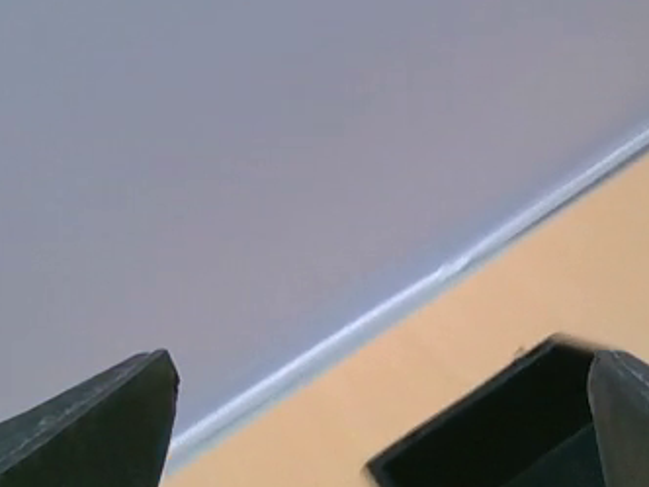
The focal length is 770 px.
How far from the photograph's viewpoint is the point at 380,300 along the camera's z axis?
0.69m

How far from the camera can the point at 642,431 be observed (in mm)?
116

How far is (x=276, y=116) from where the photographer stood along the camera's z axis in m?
0.59

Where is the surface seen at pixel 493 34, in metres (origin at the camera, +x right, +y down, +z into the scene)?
(0.141, -0.173, 0.631)

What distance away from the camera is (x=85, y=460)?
0.374 ft

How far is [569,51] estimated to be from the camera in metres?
0.67

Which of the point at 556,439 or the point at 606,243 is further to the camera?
the point at 606,243

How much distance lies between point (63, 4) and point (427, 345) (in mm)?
358

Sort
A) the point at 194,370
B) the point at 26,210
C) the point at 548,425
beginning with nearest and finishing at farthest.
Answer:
1. the point at 548,425
2. the point at 26,210
3. the point at 194,370

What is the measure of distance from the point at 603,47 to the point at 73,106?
1.476ft

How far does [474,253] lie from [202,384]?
10.49 inches

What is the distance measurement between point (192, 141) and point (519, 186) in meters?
0.30

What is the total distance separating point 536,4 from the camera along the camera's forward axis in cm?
63.6

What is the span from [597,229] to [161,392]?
0.56 meters

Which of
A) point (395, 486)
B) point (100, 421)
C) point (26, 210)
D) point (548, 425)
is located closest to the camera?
point (100, 421)

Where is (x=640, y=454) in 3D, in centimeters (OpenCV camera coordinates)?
(5.1, 3.4, 11.7)

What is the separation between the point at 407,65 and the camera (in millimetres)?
614

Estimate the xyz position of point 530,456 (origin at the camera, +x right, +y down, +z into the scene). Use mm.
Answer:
(131, 135, 469)

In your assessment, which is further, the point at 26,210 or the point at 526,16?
the point at 526,16

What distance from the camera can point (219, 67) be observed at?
0.56m

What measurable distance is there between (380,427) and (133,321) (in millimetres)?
206

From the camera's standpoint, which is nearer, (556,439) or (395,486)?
(395,486)

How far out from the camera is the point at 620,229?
62.9 centimetres
